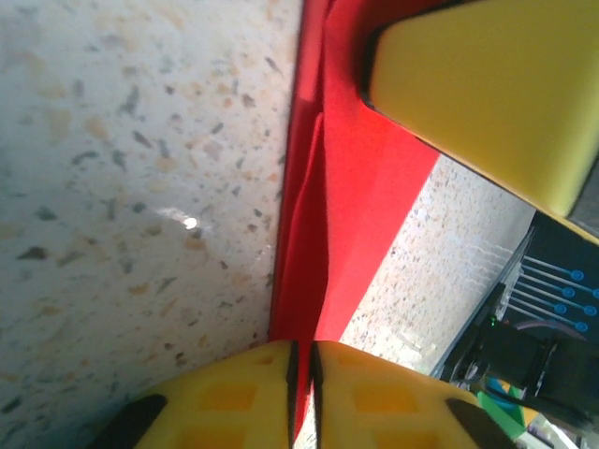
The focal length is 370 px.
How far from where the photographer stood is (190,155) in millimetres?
55

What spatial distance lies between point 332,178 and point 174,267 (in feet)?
0.135

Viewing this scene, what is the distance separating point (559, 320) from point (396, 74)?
78.3 cm

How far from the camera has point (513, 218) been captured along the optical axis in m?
0.378

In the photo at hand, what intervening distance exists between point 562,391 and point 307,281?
402 millimetres

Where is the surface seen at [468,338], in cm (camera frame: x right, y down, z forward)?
(18.6, 12.6, 39.8)

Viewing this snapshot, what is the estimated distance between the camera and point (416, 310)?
7.78 inches

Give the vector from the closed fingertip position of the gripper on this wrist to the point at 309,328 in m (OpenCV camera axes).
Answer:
(0.001, -0.008, -0.002)

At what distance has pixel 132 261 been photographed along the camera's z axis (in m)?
0.054

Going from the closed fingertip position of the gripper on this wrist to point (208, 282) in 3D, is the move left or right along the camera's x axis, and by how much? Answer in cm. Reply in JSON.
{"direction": "left", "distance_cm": 1.8}

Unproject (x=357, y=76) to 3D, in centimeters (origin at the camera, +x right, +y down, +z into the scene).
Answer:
(1.2, -3.1, 7.6)

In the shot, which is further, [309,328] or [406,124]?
[309,328]

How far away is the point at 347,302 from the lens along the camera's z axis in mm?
119

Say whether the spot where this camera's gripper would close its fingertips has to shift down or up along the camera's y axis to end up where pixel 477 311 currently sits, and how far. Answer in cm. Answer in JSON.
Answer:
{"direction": "down", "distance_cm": 7.0}

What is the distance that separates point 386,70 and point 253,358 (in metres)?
0.063

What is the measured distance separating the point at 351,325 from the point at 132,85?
109mm

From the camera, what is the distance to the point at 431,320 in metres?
0.239

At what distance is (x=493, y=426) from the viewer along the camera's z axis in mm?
55

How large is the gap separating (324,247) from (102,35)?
0.194 ft

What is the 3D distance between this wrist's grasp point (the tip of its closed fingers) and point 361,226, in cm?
3.9

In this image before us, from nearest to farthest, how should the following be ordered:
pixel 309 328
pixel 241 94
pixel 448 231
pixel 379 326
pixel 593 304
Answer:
1. pixel 241 94
2. pixel 309 328
3. pixel 379 326
4. pixel 448 231
5. pixel 593 304

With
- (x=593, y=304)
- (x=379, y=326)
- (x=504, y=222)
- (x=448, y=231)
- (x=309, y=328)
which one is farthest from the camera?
(x=593, y=304)

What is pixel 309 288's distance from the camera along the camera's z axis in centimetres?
8.8

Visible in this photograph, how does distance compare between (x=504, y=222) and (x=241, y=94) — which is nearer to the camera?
(x=241, y=94)

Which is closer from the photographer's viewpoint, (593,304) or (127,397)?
(127,397)

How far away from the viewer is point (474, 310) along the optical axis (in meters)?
0.405

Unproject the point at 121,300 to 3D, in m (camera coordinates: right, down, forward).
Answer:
(-0.027, 0.012, 0.055)
